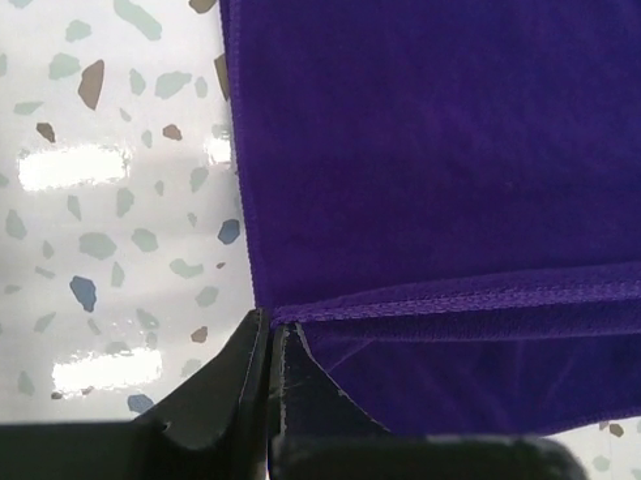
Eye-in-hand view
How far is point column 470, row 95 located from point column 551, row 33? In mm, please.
My estimate is 71 mm.
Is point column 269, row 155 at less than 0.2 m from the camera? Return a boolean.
False
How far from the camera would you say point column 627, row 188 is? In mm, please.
I'd say 338 mm.
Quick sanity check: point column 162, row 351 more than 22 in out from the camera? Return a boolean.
False
